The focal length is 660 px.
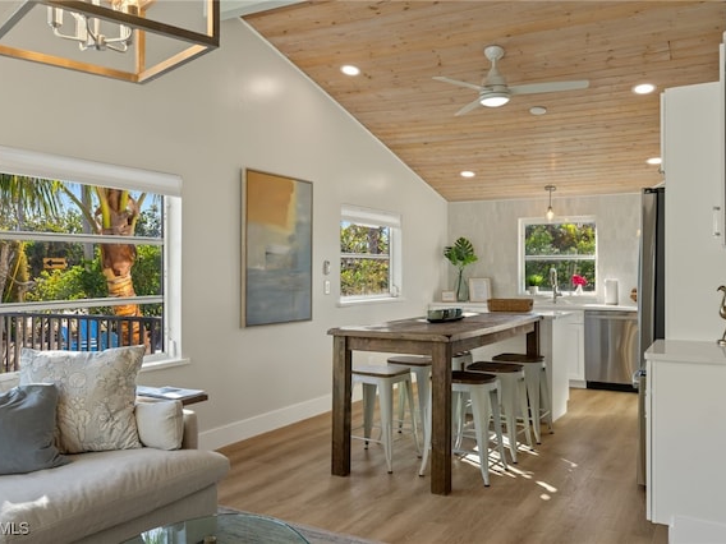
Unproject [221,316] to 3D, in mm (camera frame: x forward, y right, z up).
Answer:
(4723, -1018, -318)

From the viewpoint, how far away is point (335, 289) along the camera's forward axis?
240 inches

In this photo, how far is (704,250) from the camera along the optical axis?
11.1 ft

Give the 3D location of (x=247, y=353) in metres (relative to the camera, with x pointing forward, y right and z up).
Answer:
(4.96, -0.88, -0.61)

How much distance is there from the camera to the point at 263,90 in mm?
5165

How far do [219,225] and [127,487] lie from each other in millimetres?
2461

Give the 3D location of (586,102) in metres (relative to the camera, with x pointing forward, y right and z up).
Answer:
(5.43, 1.83, 1.39)

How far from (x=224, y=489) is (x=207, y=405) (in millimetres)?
848

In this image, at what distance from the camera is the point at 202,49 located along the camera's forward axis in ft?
6.44

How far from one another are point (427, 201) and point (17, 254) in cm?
513

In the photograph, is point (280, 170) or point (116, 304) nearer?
point (116, 304)

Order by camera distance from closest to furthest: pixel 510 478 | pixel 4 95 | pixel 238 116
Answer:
pixel 4 95
pixel 510 478
pixel 238 116

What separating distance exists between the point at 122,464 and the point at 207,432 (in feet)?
6.32

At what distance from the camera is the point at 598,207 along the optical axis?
7.59 metres

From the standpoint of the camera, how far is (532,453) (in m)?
4.60

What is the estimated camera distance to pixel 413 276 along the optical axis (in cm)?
752

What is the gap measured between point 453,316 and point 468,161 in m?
2.79

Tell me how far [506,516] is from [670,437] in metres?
0.91

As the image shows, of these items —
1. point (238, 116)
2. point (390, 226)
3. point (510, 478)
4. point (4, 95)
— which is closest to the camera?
point (4, 95)

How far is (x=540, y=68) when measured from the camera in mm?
5027

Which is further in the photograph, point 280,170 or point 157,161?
point 280,170

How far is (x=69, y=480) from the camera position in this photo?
2446mm

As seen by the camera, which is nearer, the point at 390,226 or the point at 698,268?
the point at 698,268
